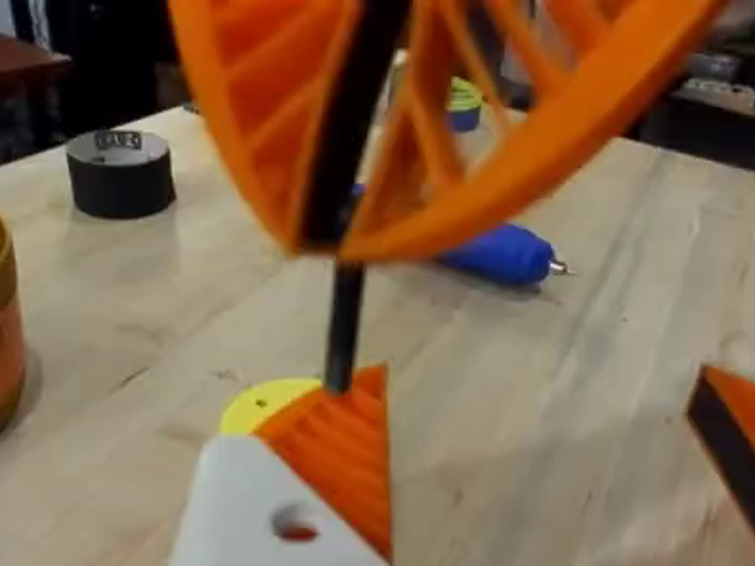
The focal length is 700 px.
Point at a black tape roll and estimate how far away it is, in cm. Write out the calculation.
Position in the image: (117, 159)
Opposite edges: (72, 179), (168, 169)
Apparent size = sqrt((168 - 72)^2 + (179 - 169)^2) = 97 px
True size: about 7.9 cm
Depth = focal length * true size / apparent size = 700 * 7.9 / 97 = 57.0 cm
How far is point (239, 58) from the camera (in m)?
0.119
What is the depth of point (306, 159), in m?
0.116
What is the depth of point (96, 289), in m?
0.507
